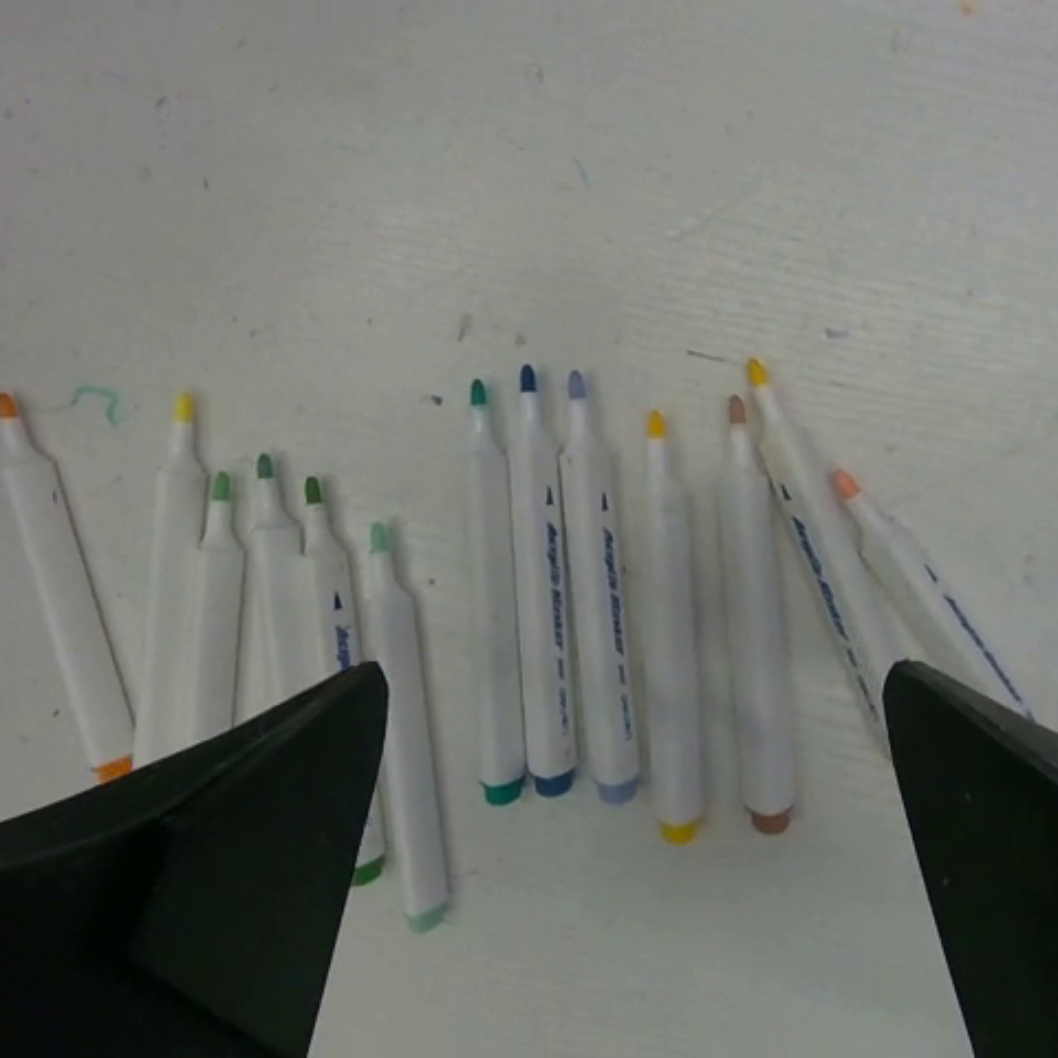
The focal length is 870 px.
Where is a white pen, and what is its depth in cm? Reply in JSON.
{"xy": [587, 479], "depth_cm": 22.4}
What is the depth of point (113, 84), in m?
0.228
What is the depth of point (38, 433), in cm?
24.1
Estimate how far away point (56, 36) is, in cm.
22.8
